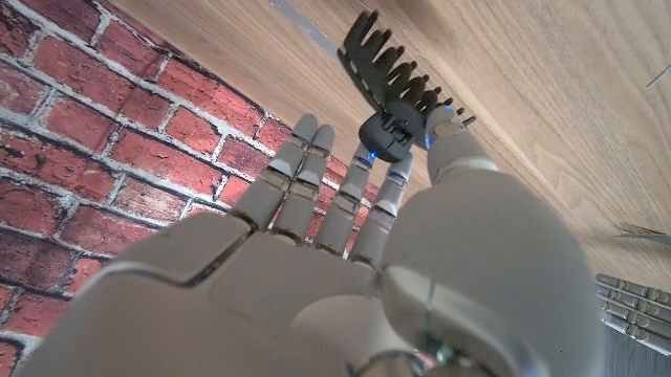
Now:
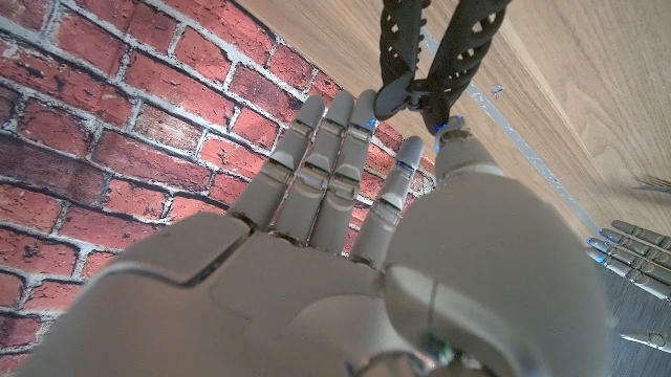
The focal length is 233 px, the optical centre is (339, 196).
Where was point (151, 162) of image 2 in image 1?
[127, 237]
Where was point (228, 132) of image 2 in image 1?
[213, 200]
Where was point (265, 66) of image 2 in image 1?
[254, 137]
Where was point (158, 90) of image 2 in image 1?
[145, 164]
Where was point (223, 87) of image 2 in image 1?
[212, 158]
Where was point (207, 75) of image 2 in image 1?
[195, 148]
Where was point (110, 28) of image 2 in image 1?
[103, 110]
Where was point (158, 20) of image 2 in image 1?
[152, 101]
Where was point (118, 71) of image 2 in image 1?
[105, 148]
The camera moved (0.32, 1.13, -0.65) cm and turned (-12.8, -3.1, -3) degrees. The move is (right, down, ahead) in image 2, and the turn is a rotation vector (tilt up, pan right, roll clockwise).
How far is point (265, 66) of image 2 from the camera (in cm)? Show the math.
In image 1: (254, 137)
Lens distortion: small, but non-square pixels can throw off triangulation
Depth ≈ 47.9 cm
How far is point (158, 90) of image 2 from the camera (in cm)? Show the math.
In image 1: (145, 164)
Lens distortion: small, but non-square pixels can throw off triangulation
Depth ≈ 41.8 cm
